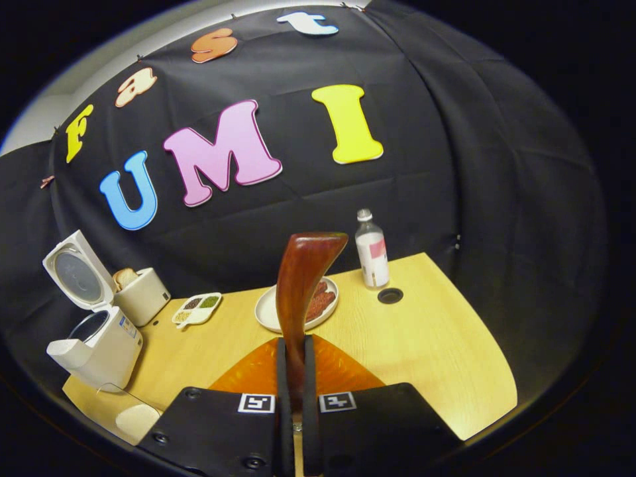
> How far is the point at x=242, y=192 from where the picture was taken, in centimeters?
62.8 cm
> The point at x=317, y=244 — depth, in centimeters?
10.1 cm
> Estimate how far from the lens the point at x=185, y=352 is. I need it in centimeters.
36.9 cm
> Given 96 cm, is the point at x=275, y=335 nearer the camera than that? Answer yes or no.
Yes
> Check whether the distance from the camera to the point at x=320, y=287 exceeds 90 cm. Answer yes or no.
No
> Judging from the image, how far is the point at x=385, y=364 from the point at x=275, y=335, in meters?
0.236 m
